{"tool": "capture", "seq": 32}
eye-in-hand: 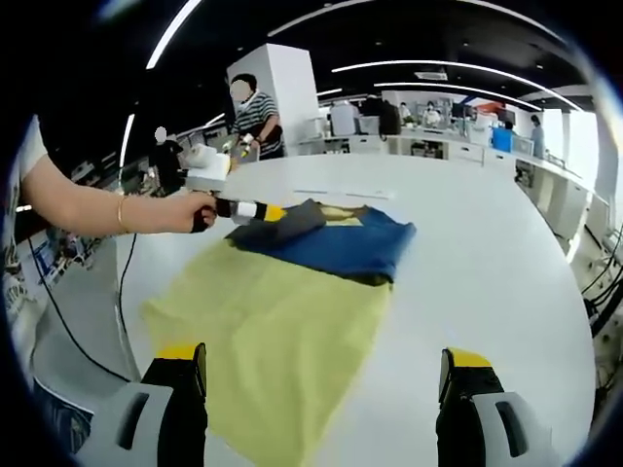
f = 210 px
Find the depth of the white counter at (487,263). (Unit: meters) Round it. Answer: approx. 0.22 metres
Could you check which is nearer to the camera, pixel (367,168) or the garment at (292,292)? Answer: the garment at (292,292)
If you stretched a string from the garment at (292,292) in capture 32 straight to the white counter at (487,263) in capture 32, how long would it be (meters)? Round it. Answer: approx. 0.27 metres
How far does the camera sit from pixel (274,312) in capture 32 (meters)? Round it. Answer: approx. 0.23 metres
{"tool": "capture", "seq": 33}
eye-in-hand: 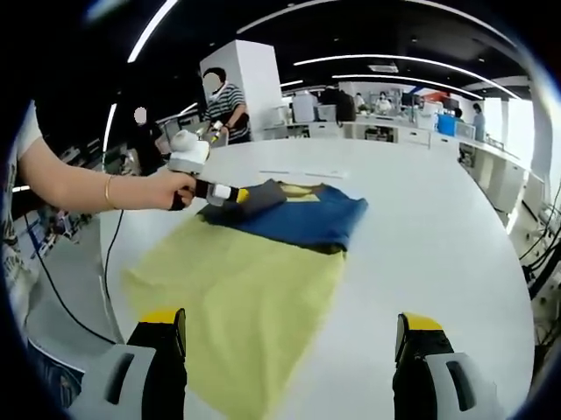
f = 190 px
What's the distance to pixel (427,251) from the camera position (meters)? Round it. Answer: approx. 0.20 metres
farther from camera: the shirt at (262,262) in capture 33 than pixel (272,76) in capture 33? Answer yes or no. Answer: no
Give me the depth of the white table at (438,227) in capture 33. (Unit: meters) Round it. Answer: approx. 0.23 metres
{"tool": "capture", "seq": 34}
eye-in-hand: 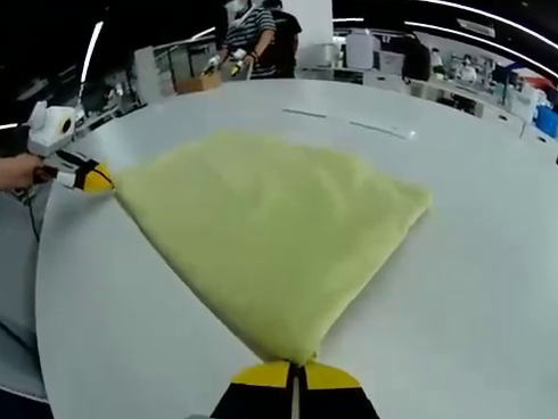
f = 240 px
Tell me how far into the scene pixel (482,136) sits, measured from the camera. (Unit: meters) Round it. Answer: approx. 0.42 metres
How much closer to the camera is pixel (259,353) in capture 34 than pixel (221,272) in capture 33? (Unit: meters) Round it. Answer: 0.13 metres
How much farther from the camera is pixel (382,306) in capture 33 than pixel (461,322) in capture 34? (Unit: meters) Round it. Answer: 0.06 metres
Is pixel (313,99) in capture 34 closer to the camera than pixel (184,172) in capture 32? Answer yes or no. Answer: no
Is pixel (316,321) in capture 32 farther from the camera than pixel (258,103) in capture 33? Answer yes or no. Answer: no
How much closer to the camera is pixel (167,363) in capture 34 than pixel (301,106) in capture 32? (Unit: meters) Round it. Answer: 2.57 metres
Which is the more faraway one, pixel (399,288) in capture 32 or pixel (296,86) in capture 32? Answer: pixel (296,86) in capture 32
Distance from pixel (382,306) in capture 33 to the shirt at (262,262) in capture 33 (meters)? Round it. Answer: approx. 0.16 metres
